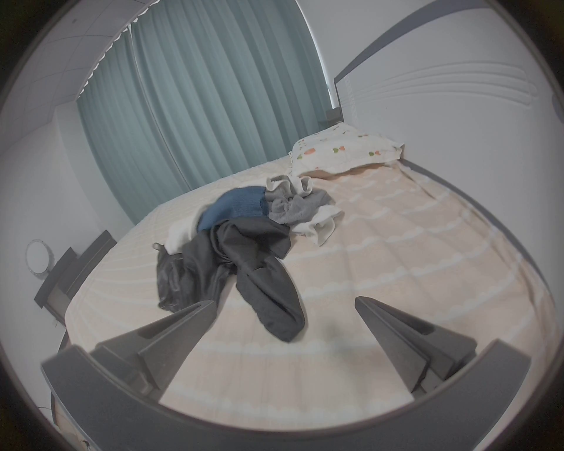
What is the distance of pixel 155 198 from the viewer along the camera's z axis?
174.2cm

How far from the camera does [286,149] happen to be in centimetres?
138.4

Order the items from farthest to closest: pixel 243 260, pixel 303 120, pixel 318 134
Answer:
pixel 303 120 > pixel 318 134 > pixel 243 260

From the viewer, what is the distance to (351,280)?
209 millimetres

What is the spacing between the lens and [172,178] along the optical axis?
1.56 meters

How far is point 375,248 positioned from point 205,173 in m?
1.77

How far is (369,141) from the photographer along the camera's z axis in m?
0.47

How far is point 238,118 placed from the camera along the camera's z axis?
1201 mm

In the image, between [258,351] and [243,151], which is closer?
[258,351]

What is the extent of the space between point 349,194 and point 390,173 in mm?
184

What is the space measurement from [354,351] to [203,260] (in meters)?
0.29

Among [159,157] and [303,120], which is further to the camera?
[159,157]

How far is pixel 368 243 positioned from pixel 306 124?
1415 millimetres

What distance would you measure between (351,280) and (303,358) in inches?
5.00

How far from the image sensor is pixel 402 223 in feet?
0.83

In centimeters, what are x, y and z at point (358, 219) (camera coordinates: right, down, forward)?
(16.7, -1.4, 30.7)

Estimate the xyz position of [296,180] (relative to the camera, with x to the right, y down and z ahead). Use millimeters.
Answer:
(40, -117, 388)

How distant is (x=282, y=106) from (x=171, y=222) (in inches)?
50.72

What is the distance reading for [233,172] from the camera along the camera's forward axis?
1.53 meters

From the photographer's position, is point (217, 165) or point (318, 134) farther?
point (217, 165)

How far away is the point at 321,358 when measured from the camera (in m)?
0.14

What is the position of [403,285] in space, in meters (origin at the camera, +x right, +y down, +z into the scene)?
(0.171, 0.084, 0.169)

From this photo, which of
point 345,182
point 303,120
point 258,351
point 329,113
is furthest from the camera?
point 303,120
